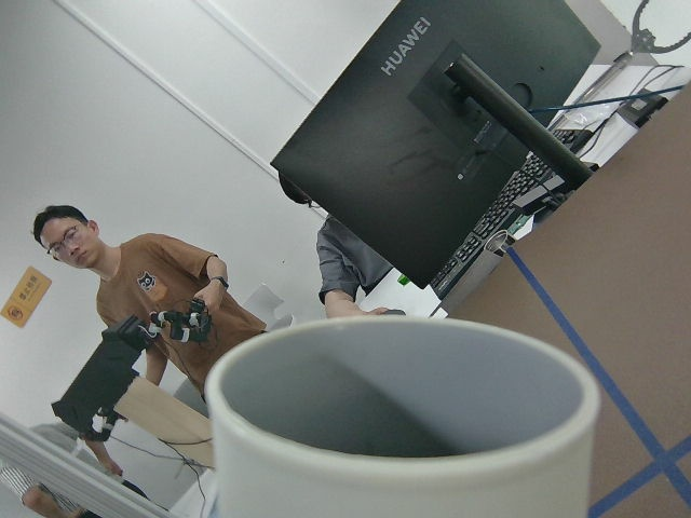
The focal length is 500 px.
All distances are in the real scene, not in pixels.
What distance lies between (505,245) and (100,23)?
2.343 meters

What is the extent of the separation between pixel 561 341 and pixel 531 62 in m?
0.516

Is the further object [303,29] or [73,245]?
[303,29]

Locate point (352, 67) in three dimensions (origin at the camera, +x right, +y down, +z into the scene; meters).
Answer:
(0.008, -0.283, 0.742)

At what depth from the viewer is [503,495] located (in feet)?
0.290

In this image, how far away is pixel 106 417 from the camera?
1617 millimetres

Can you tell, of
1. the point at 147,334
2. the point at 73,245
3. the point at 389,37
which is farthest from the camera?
the point at 73,245

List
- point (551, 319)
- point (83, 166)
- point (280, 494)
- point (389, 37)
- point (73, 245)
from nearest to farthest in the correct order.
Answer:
1. point (280, 494)
2. point (551, 319)
3. point (389, 37)
4. point (73, 245)
5. point (83, 166)

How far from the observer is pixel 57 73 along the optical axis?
8.034 ft

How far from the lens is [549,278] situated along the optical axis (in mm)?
600

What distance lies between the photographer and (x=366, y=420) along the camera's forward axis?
6.17 inches

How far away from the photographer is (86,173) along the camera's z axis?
2626 mm

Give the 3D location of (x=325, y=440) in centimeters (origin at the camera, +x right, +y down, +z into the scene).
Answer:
(-0.7, 5.7, 15.4)

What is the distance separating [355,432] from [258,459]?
0.069 meters

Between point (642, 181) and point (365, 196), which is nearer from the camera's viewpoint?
point (642, 181)

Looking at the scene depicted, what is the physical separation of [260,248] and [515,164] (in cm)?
209.6

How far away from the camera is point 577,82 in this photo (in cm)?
85.1

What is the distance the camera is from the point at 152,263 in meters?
1.991

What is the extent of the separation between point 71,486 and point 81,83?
219.1 cm

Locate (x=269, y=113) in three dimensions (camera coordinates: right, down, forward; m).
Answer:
(-0.390, -0.722, 2.511)

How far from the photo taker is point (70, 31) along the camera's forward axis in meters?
2.382

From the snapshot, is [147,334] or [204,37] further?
[204,37]

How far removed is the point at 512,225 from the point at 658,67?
40.2cm
